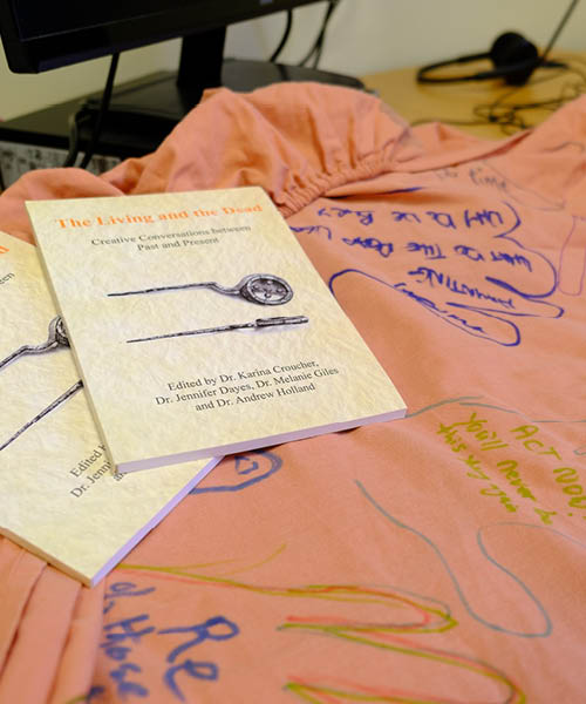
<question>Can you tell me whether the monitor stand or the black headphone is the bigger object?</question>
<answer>monitor stand</answer>
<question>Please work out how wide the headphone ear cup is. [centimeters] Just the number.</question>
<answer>5.9</answer>
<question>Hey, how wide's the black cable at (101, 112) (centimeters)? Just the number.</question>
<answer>0.6</answer>
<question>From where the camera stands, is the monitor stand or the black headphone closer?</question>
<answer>monitor stand</answer>
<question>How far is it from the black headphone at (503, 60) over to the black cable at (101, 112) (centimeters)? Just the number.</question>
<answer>59.2</answer>
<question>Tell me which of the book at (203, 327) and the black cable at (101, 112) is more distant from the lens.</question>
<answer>black cable</answer>
